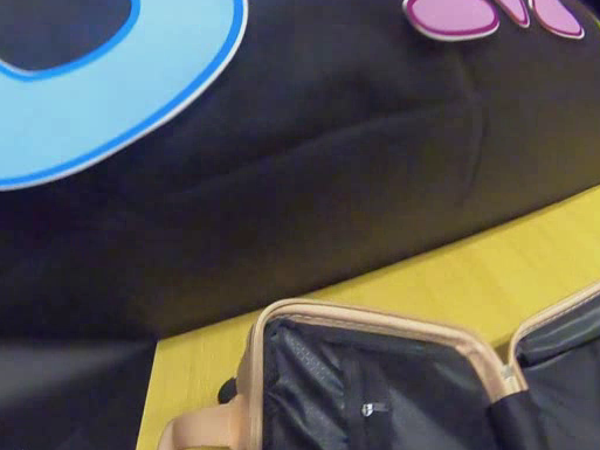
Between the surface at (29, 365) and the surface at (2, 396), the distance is 69 mm.
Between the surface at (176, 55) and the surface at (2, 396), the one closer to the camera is the surface at (176, 55).
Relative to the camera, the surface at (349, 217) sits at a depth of 364 mm.
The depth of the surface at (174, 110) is 234 mm.
